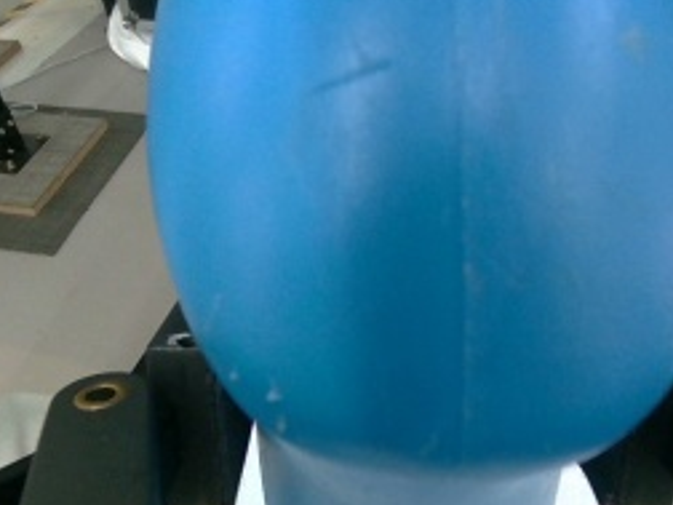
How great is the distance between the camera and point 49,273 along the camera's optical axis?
4.142ft

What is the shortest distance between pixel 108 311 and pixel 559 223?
48.63 inches

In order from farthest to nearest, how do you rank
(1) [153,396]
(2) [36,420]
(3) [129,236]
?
1. (3) [129,236]
2. (2) [36,420]
3. (1) [153,396]

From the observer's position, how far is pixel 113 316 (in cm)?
117.2

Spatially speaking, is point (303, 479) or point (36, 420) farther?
point (36, 420)

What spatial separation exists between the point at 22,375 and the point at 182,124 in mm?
1188

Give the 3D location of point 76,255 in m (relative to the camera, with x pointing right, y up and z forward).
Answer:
(-0.581, -0.006, 1.303)

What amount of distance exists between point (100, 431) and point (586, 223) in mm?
55

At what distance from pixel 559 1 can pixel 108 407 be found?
0.208 ft

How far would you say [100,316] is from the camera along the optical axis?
116.9 centimetres

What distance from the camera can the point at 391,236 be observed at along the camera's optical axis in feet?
0.160

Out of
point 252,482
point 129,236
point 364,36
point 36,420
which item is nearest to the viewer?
point 364,36

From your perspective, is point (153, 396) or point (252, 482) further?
point (252, 482)

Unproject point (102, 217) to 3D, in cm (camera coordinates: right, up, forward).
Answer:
(-55.7, 8.3, 139.2)

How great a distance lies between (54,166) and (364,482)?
162.9 centimetres

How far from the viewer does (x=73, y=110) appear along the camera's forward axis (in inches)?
68.31

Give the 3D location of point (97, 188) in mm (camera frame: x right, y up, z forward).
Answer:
(-604, 162, 1476)

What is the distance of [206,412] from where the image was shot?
7.5cm

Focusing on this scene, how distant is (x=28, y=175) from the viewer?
147.6cm

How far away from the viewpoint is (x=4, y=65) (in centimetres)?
195.6

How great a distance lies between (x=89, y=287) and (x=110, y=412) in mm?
1265

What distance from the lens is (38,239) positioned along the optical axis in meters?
1.342
